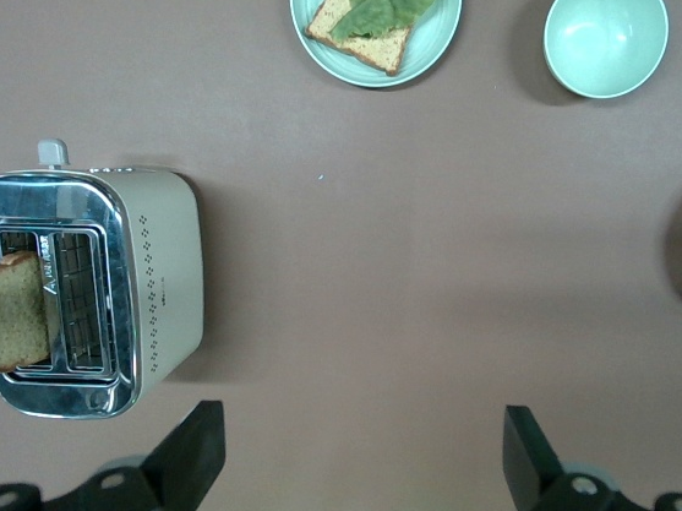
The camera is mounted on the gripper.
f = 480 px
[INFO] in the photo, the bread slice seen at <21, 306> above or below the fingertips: above
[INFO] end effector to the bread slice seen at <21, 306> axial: 27.9 cm
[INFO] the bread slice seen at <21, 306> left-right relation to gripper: left
